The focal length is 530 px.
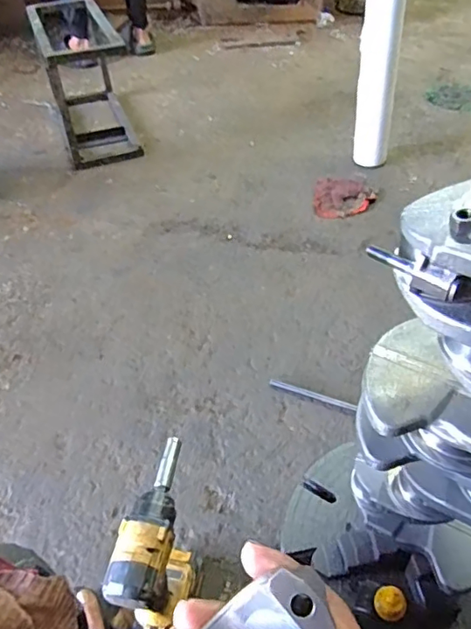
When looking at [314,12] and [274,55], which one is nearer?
[274,55]

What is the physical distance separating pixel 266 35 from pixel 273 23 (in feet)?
0.49

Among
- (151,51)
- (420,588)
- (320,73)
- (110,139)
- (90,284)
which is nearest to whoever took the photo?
(420,588)

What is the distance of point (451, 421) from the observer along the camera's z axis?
0.39 m

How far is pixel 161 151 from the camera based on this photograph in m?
1.74

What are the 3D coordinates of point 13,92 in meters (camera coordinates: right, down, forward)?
(-0.881, -0.881, 2.158)

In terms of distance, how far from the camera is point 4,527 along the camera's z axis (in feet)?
2.94

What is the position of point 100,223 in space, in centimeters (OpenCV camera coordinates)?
(-36.8, -24.7, 147.0)

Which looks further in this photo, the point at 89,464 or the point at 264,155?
the point at 264,155

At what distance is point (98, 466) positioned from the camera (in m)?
0.96

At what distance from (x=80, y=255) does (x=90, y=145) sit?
547mm

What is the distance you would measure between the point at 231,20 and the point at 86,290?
190.5 cm

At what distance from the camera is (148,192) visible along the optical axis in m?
1.58

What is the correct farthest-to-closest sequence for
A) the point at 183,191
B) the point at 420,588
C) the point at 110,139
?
1. the point at 110,139
2. the point at 183,191
3. the point at 420,588

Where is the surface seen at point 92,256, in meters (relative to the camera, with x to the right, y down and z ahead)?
(-0.366, -0.147, 1.379)

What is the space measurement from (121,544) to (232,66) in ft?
6.84

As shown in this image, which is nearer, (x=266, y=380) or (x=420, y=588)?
(x=420, y=588)

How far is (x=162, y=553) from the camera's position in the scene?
621 mm

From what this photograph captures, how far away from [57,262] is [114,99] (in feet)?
3.08

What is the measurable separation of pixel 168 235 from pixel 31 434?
63.5 centimetres

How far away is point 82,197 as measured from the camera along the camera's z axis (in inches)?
61.86

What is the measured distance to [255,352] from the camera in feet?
3.70

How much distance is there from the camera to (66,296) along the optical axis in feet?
4.26
